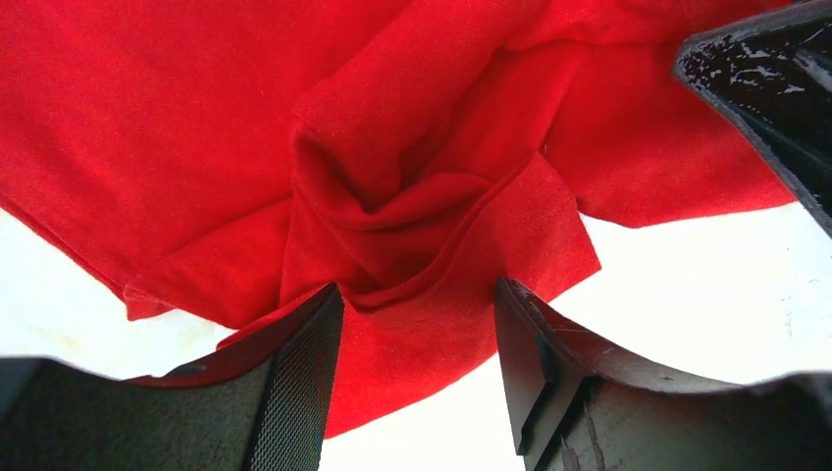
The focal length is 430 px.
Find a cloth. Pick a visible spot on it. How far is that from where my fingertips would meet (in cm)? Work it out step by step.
Where the fingertips would meet: pixel (423, 290), depth ≈ 14.9 cm
Cloth: pixel (368, 144), depth ≈ 12.4 cm
Forward = object depth − fingertip depth = 12.4 − 14.9 = -2.5 cm
Right of the fingertips ≈ -1.6 cm
Down from the fingertips ≈ -4.6 cm
Distance = √(forward² + right² + down²) = √((-2.5)² + (-1.6)² + (-4.6)²) = 5.5 cm
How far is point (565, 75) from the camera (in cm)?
14.5
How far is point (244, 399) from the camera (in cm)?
6.5
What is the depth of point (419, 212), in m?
0.135
